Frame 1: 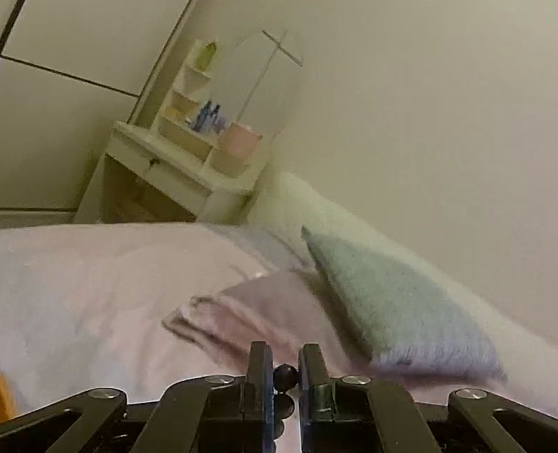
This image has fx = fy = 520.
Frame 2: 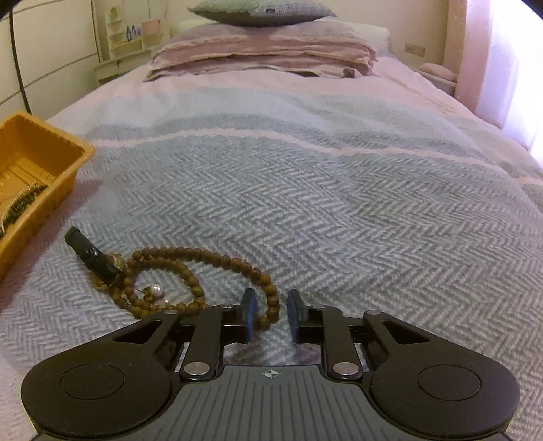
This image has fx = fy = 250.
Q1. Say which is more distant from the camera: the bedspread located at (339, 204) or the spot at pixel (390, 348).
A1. the bedspread located at (339, 204)

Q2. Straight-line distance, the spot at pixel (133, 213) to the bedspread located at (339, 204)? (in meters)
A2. about 0.19 m

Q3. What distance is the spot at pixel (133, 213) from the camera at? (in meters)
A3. about 0.22 m

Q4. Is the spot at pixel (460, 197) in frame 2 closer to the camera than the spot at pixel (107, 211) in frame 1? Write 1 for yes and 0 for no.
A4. 1

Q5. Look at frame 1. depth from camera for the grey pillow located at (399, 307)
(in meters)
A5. about 1.01 m

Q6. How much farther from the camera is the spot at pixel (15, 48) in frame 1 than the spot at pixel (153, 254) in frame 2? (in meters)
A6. 1.52 m

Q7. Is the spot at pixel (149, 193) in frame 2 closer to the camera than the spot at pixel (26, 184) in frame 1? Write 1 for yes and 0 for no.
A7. 1

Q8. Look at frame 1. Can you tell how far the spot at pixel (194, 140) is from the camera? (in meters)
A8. about 2.33 m

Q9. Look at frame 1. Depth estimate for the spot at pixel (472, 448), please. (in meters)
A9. about 0.07 m

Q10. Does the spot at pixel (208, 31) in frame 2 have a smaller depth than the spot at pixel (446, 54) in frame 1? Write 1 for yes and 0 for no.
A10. 1

